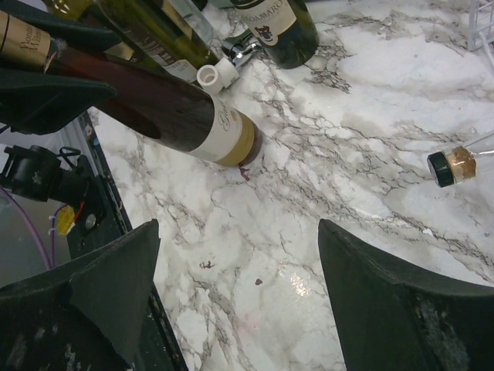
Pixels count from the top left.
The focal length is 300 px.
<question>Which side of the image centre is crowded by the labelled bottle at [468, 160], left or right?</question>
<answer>right</answer>
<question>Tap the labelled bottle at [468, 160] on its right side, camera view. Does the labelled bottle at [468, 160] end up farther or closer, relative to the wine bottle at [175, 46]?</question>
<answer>closer</answer>
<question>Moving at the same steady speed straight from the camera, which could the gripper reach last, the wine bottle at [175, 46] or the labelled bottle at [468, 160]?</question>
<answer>the wine bottle</answer>
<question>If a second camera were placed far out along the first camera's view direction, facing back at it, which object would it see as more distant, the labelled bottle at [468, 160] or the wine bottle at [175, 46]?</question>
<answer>the labelled bottle</answer>
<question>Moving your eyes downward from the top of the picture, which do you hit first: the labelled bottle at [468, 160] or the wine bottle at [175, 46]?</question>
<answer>the wine bottle</answer>
